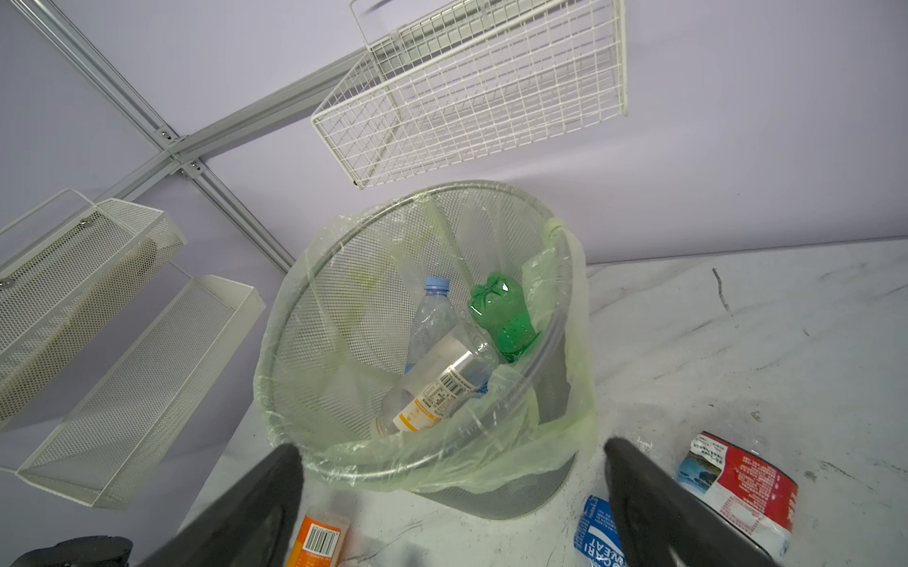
lateral gap to the green bottle at (499, 312): 2.1 inches to the right.
fingertips to the green bottle at (499, 312) along approach axis: 9.4 inches.
